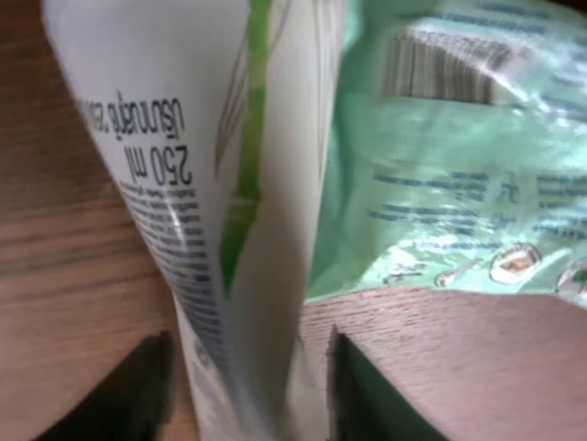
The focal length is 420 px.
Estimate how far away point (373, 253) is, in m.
0.09
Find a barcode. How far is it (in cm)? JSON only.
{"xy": [442, 67], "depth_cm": 8.1}
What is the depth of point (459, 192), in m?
0.09
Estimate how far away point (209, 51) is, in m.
0.06
